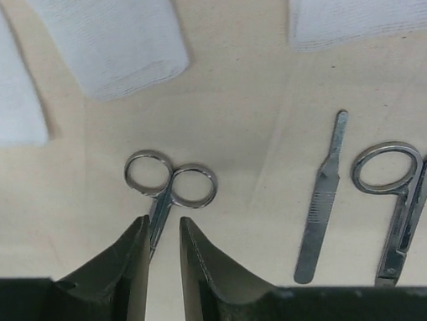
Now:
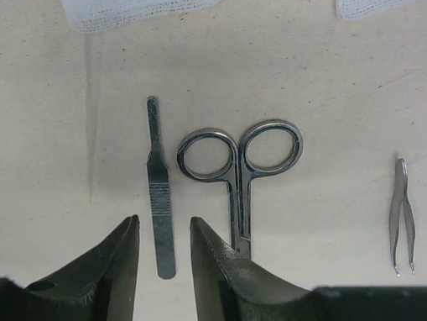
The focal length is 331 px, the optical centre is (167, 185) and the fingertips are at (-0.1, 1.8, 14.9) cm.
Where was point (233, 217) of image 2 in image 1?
[396, 230]
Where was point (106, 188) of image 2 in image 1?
[270, 194]
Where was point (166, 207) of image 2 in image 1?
[324, 215]
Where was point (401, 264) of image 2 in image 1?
out of view
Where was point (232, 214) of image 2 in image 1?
[396, 227]
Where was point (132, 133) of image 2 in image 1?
[314, 143]
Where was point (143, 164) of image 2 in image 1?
[314, 172]
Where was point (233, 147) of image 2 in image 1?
[418, 160]
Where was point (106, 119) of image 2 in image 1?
[292, 130]
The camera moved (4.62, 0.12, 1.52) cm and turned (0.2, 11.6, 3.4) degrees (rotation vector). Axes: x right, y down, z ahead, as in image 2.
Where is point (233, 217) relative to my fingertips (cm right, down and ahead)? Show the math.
In image 1: (396, 230)
Lens distortion: small
Corrected for the turn = (396, 230) rotated by (-0.2, -11.6, -3.4) degrees = (310, 216)
Disparity in x = 310 - 233 = 77 px
Pixels from centre = 310 - 167 = 143 px
Depth = (focal length × move right - pixels from centre × move ahead) / disparity = (331 × 4.62 - 143 × 1.52) / 77 = (1529.22 - 217.36) / 77 = 1311.86 / 77 = 17.0 cm
Right of the camera = (x - centre x) × depth / focal length = (233 - 167) × 17.0 / 331 = 3.4 cm
Down from the camera = (y - centre y) × depth / focal length = (217 - 185) × 17.0 / 331 = 1.6 cm
Offset = (right, down, depth) - fingertips = (3.4, 1.6, 17.0) - (-0.1, 1.8, 14.9) = (3.5, -0.2, 2.1) cm
Between the fingers? maybe
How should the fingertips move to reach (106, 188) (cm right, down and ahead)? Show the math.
In image 1: (270, 194)
Lens distortion: small
Corrected for the turn = (270, 194) rotated by (-0.2, -11.6, -3.4) degrees = (200, 191)
Disparity in x = 200 - 106 = 94 px
Pixels from centre = 200 - 167 = 33 px
Depth = (focal length × move right - pixels from centre × move ahead) / disparity = (331 × 4.62 - 33 × 1.52) / 94 = (1529.22 - 50.16) / 94 = 1479.06 / 94 = 15.7 cm
Right of the camera = (x - centre x) × depth / focal length = (106 - 167) × 15.7 / 331 = -2.9 cm
Down from the camera = (y - centre y) × depth / focal length = (188 - 185) × 15.7 / 331 = 0.1 cm
Offset = (right, down, depth) - fingertips = (-2.9, 0.1, 15.7) - (-0.1, 1.8, 14.9) = (-2.8, -1.7, 0.8) cm
Between the fingers? no
